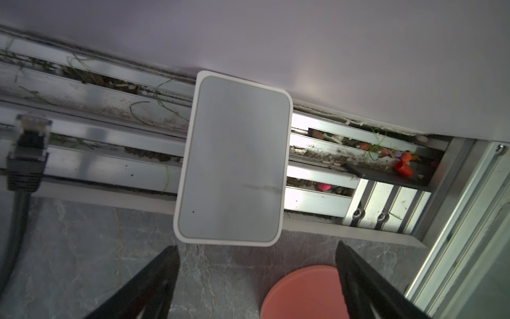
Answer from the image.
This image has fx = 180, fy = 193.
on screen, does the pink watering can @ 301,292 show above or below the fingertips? Below
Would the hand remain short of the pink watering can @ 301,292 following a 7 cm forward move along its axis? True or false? False
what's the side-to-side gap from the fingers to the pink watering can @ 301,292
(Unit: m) Right 0.040 m
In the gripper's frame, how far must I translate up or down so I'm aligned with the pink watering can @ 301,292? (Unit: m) Down 0.090 m
